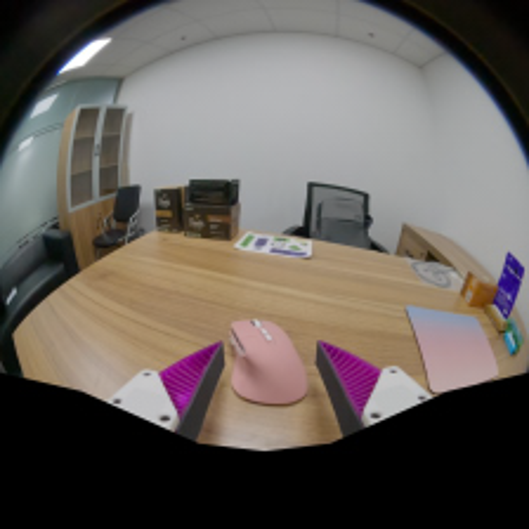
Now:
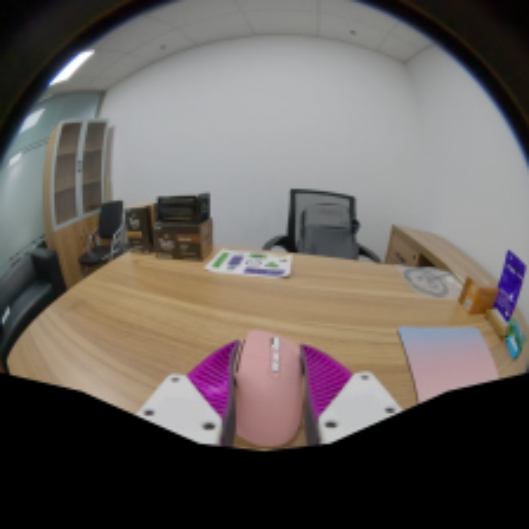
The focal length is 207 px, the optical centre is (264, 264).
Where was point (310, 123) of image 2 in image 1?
[329, 120]
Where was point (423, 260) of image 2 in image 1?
[430, 257]
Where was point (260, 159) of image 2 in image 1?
[279, 152]
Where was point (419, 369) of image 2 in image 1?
[423, 340]
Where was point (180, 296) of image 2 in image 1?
[213, 268]
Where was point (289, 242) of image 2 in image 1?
[304, 232]
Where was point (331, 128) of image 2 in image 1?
[349, 126]
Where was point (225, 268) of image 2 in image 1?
[252, 247]
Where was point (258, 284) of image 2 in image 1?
[283, 262]
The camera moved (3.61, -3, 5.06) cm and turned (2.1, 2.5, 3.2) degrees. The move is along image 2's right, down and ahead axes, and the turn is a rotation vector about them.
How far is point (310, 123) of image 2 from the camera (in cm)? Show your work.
Same point in image 1: (329, 120)
Lens distortion: too large to triangulate
Depth by eye ≈ 133.0 cm
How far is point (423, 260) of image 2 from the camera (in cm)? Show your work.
Same point in image 1: (430, 257)
Lens distortion: too large to triangulate
Depth by eye ≈ 79.7 cm
